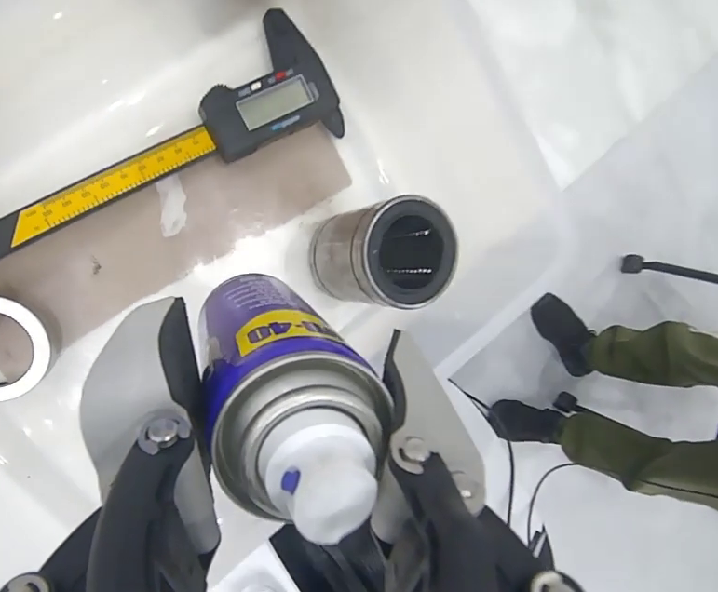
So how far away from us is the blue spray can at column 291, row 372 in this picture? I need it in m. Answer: Approx. 0.102 meters.
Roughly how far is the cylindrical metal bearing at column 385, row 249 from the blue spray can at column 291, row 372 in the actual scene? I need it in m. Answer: Approx. 0.131 meters.
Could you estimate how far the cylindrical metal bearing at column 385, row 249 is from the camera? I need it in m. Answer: Approx. 0.223 meters.
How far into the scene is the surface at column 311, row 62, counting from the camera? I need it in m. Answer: Approx. 0.251 meters.
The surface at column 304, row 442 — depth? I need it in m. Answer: Approx. 0.093 meters.
